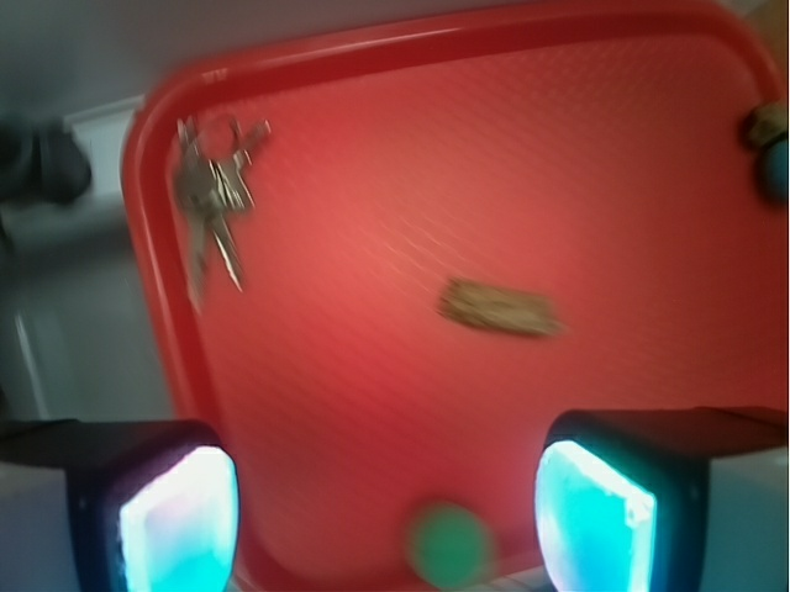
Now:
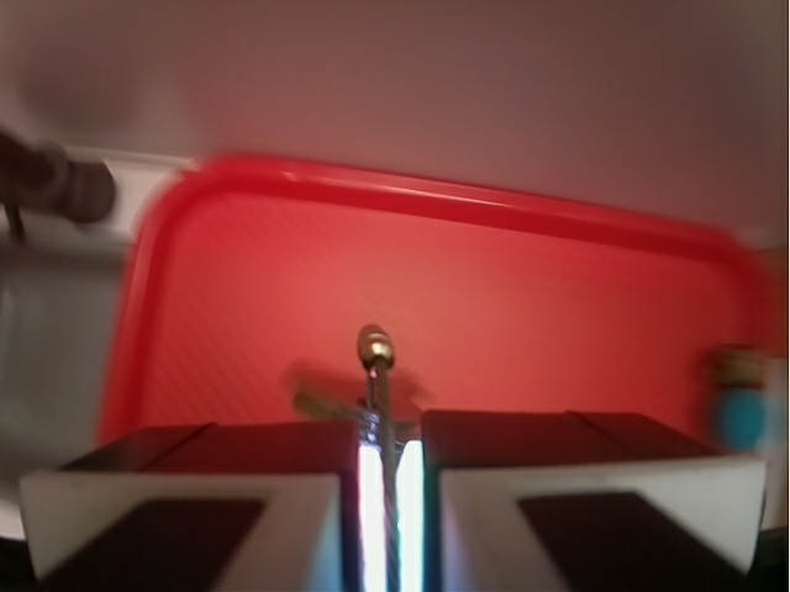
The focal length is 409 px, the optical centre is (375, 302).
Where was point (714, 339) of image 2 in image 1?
[738, 104]
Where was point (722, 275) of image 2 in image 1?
[725, 39]
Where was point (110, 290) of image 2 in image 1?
[119, 257]
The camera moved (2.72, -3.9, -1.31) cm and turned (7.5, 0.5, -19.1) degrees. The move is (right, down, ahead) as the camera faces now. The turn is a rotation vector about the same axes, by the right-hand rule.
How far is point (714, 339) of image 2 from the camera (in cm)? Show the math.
Same point in image 1: (738, 104)
Lens distortion: too large to triangulate
Depth by eye ≈ 25.9 cm
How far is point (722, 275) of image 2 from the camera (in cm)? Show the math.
Same point in image 1: (725, 39)
Lens distortion: too large to triangulate
Depth by eye ≈ 26.3 cm
